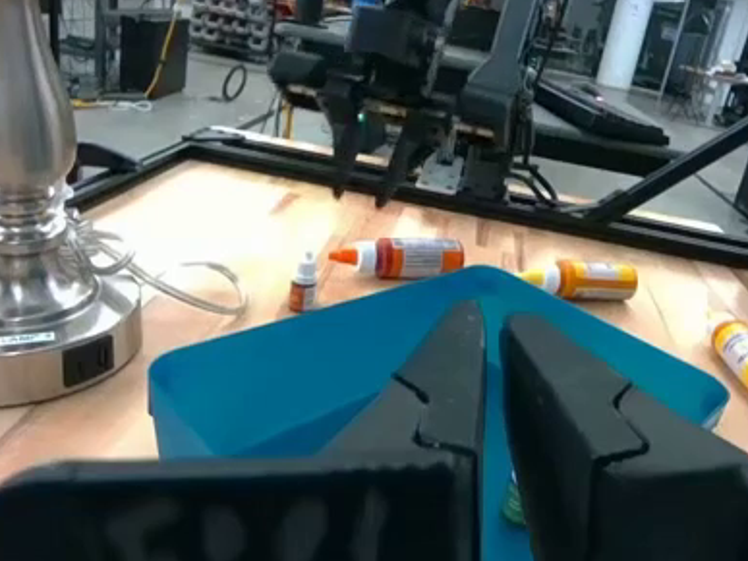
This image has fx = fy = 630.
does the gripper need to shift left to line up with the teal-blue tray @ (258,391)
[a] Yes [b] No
a
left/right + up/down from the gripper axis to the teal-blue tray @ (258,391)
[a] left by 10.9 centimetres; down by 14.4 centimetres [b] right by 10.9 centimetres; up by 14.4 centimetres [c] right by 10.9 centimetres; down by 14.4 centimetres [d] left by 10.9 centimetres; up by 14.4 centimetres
a
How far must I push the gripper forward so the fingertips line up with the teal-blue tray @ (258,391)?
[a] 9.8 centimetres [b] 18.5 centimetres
b
